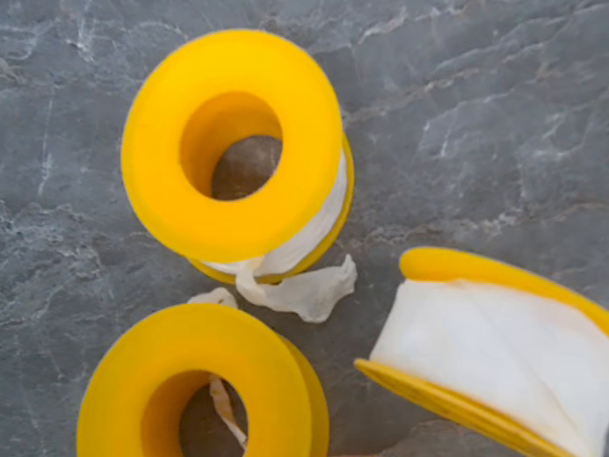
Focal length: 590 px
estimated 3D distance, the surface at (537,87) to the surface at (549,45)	0.5 inches.
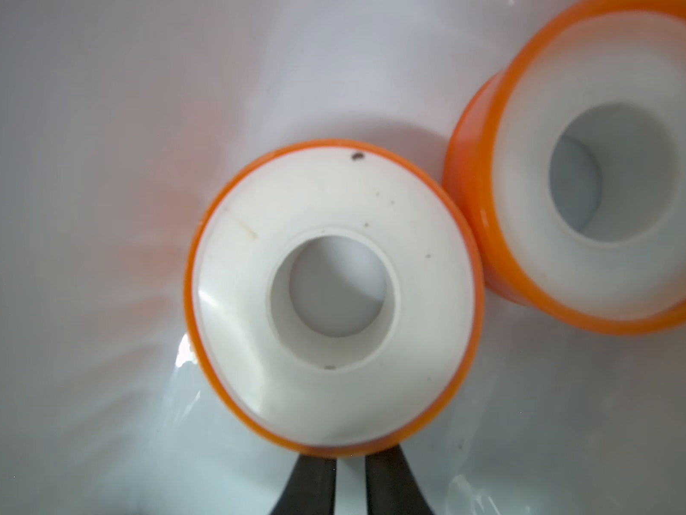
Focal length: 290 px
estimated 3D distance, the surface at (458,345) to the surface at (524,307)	1.5 inches.
